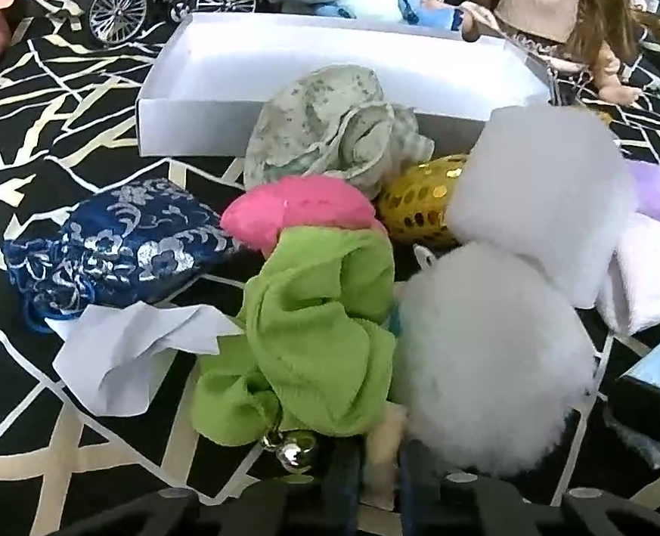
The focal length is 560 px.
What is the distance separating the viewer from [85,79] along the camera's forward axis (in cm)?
40.5

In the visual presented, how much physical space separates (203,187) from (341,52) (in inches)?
10.16

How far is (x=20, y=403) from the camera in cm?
17.3

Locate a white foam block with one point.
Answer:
[538, 189]

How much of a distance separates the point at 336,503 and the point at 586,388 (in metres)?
0.130

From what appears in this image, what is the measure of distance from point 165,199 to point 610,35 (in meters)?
0.515

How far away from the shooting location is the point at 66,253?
0.199m

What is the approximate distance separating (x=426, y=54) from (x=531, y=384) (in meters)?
0.408

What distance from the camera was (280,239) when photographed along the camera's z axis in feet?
0.500

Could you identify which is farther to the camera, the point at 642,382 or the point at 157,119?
the point at 157,119

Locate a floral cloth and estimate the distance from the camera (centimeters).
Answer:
(326, 128), 25.2 centimeters

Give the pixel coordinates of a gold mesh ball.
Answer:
(417, 204)

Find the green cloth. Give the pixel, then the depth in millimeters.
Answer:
(311, 333), 147 millimeters

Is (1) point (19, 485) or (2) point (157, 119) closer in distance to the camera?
(1) point (19, 485)

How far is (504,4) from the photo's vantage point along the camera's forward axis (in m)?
0.550

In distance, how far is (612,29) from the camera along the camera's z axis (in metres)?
0.515

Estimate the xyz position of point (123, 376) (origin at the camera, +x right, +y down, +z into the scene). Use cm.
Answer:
(-6.2, 3.1, 16.0)

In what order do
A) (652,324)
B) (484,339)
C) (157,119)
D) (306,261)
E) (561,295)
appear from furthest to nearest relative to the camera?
(157,119)
(652,324)
(561,295)
(484,339)
(306,261)

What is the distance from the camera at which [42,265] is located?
194 mm

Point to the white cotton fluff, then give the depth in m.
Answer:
[485,363], 0.166 m

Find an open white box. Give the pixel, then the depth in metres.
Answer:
(206,68), 0.434 metres

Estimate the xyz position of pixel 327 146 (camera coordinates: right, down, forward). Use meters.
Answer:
(-0.002, -0.054, 0.246)

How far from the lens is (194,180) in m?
0.297
